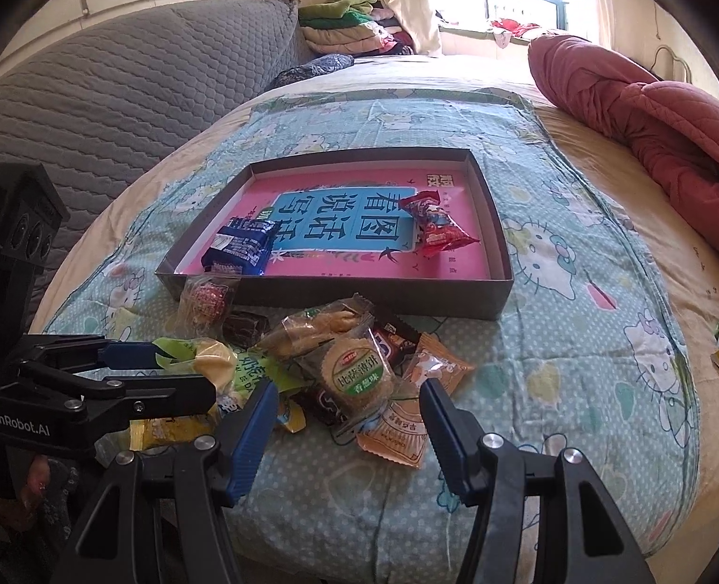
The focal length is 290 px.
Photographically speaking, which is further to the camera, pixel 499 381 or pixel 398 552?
pixel 499 381

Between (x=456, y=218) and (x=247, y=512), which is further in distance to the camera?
(x=456, y=218)

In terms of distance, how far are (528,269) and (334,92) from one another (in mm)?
685

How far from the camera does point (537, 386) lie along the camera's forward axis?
0.149 metres

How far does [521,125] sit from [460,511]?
2.010 feet

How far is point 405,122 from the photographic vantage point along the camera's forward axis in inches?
18.35

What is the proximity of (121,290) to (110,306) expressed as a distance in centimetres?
2.5

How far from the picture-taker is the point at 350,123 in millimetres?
492

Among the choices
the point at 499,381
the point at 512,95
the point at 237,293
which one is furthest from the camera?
the point at 512,95

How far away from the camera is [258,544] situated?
0.116 m

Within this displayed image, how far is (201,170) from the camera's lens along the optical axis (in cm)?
46.4

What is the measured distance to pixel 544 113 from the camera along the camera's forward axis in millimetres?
509

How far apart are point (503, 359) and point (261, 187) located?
35.3cm

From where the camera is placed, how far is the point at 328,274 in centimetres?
23.4

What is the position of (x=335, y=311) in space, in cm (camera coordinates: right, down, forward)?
(-1.4, 1.1, 16.5)

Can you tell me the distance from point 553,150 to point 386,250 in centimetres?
39.9

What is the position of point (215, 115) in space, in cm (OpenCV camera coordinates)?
(-48.5, -62.0, 77.4)

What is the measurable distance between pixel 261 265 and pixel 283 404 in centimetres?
13.4

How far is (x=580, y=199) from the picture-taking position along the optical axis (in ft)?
0.928

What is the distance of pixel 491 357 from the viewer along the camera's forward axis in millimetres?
169

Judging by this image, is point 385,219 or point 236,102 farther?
point 236,102

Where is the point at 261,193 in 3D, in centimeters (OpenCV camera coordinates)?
(-12.9, -13.2, 35.3)

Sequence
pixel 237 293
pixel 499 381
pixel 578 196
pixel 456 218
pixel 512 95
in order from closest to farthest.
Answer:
pixel 499 381 < pixel 237 293 < pixel 456 218 < pixel 578 196 < pixel 512 95
